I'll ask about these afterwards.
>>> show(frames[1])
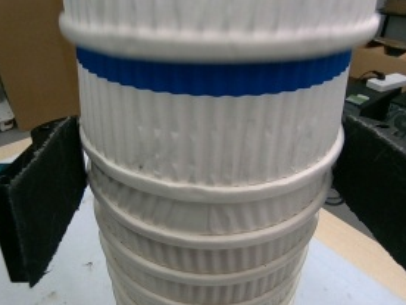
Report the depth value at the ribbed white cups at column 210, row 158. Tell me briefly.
Roughly 0.060 m.
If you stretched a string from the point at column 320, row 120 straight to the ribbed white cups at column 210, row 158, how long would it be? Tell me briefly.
~0.024 m
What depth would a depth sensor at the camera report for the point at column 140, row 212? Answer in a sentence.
It's roughly 0.071 m from the lens.
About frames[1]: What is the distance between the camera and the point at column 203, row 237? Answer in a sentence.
The point at column 203, row 237 sits about 0.069 m away.
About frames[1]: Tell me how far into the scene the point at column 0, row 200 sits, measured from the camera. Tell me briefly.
Somewhere near 0.062 m.
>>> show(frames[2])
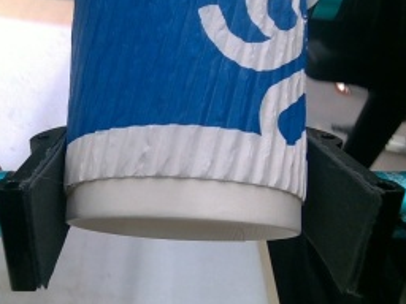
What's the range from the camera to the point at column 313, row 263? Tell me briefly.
About 0.388 m.
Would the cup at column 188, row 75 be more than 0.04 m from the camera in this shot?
Yes
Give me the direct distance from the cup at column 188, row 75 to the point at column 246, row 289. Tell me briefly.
Close to 0.236 m.
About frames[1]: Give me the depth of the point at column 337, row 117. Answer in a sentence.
It's 0.073 m away.
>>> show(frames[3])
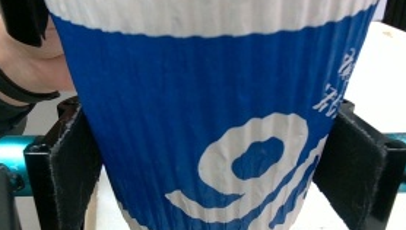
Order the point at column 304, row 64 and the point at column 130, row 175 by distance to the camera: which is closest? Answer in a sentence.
The nearer one is the point at column 304, row 64.
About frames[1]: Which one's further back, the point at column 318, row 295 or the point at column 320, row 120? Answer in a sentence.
It's the point at column 318, row 295.
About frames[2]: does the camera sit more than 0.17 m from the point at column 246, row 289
Yes
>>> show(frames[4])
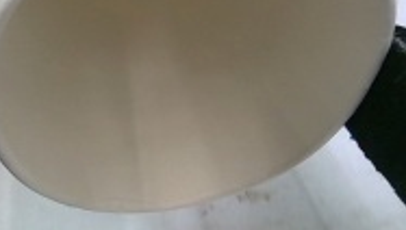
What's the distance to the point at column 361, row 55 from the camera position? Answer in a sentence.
The depth is 0.088 m.
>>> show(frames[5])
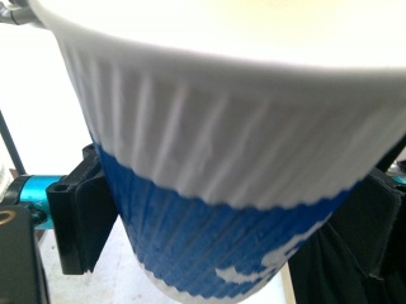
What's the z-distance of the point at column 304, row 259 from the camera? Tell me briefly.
Approximately 0.365 m.
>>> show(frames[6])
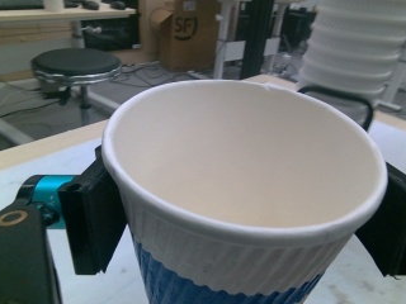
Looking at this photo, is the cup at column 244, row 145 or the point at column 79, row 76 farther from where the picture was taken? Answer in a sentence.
The point at column 79, row 76 is further.
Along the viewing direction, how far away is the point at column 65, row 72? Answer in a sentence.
It's about 0.951 m away.
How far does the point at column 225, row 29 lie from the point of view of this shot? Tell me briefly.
2.177 m or so.
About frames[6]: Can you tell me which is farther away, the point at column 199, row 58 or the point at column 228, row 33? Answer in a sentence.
That's the point at column 199, row 58.
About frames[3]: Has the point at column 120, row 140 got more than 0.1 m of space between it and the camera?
No
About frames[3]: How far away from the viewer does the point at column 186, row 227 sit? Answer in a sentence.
It's 0.096 m away.
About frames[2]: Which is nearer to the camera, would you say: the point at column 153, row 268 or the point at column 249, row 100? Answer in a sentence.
The point at column 249, row 100 is in front.
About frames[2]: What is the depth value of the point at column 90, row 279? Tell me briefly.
Estimated at 0.245 m.
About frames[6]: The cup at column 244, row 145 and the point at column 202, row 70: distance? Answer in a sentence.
I get 2.805 m.
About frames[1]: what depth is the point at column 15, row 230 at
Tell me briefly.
Approximately 0.064 m.
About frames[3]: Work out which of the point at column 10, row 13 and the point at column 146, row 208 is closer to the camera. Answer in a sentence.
The point at column 10, row 13 is closest.
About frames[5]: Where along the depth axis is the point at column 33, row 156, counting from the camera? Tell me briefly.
Estimated at 0.288 m.
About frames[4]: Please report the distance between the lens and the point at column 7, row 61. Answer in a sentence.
It's about 0.073 m away.
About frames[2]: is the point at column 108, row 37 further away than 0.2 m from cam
No
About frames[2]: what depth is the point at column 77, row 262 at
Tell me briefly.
0.251 m from the camera.
